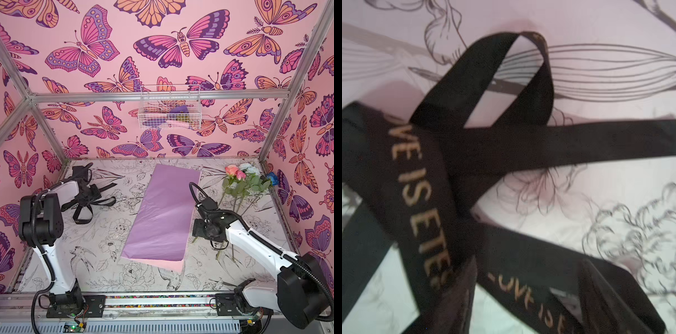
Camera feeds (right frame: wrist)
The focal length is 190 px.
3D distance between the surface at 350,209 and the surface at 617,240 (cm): 16.2
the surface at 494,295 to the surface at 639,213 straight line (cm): 10.9
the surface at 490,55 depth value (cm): 10.0
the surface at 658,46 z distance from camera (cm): 11.3
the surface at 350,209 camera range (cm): 10.6
